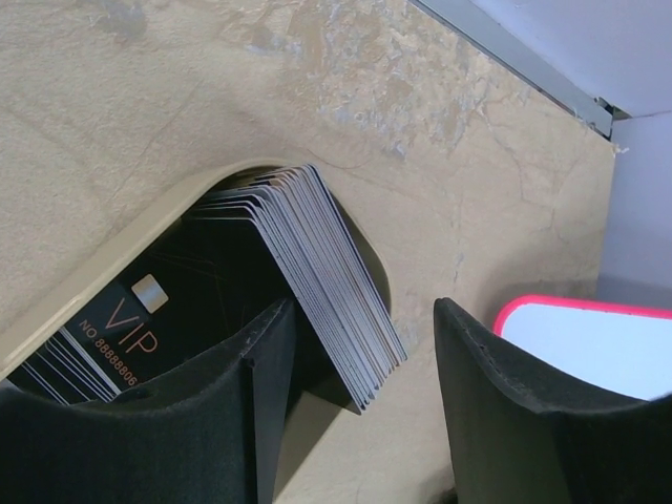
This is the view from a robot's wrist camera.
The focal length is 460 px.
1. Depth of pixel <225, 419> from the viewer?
Pixel <225, 419> sits 3.0 in from the camera.
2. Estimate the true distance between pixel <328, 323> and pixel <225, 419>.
The vector from pixel <328, 323> to pixel <225, 419> has a length of 3.0 in.
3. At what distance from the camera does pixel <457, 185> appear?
The camera sees pixel <457, 185> at a depth of 10.8 in.
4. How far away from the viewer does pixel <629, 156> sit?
The distance between the camera and pixel <629, 156> comes out to 16.9 in.
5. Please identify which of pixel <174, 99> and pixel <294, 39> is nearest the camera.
Comparing how far pixel <174, 99> and pixel <294, 39> are from the camera, the nearer is pixel <174, 99>.
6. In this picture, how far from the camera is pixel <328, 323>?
Looking through the camera, pixel <328, 323> is about 6.0 in away.
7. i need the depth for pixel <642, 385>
The scene depth at pixel <642, 385> is 10.8 in.
